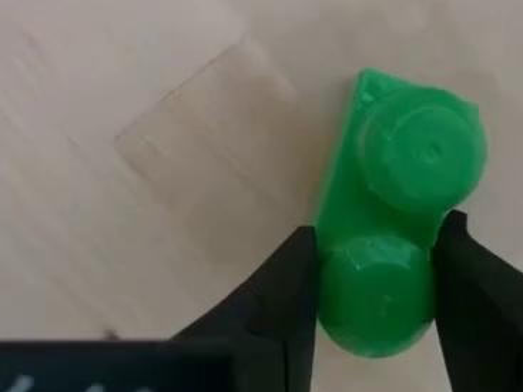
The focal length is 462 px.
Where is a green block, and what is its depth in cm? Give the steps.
Pixel: (393, 213)
Opposite edges: (349, 351), (430, 87)
Span in pixels = √((430 − 349)² + (351 − 87)²) = 276 px
True span ≈ 5.7 cm
Distance from the camera = focal length × true span / span in pixels = 462 × 5.7 / 276 = 9.5 cm
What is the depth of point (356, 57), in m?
0.126
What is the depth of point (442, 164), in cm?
9.3
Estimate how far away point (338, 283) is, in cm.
9.4
